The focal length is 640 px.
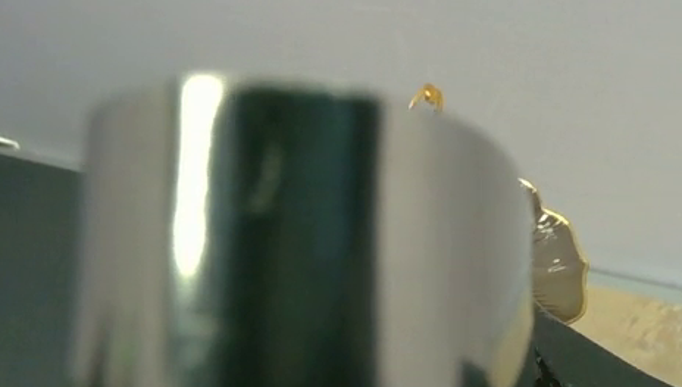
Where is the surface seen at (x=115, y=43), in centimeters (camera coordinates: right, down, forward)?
(-22.0, -14.7, 65.4)

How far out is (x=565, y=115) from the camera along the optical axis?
1.739 ft

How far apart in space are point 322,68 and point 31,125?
0.41 m

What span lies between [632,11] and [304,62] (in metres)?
0.28

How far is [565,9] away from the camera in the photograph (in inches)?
18.41

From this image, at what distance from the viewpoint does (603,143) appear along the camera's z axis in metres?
0.53

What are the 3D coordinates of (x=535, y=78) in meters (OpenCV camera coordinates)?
(0.161, -0.095, 0.516)

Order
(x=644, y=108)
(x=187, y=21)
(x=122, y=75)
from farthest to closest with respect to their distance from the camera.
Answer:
1. (x=122, y=75)
2. (x=187, y=21)
3. (x=644, y=108)

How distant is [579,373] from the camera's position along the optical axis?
0.08m

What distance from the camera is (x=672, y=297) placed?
0.59m

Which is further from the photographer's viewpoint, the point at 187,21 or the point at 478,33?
the point at 187,21

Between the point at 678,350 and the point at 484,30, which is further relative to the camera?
the point at 678,350

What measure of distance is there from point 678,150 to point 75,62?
59.4 cm

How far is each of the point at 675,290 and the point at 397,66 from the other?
0.35m

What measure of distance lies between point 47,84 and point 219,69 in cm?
22.9

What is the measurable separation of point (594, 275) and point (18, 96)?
66.6 centimetres

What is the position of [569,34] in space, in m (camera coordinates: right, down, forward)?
(0.176, -0.122, 0.480)

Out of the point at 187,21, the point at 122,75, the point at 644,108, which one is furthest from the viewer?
the point at 122,75

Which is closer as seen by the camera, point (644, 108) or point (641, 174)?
point (644, 108)

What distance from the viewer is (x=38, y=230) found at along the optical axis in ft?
2.12

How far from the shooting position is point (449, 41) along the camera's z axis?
52.2 centimetres

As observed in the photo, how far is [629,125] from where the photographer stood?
51.3 cm

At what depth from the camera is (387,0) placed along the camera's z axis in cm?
51.7
